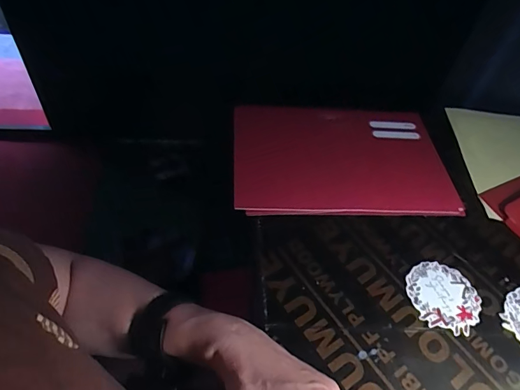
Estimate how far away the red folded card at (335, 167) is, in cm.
49.8
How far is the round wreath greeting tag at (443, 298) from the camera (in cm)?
39.6
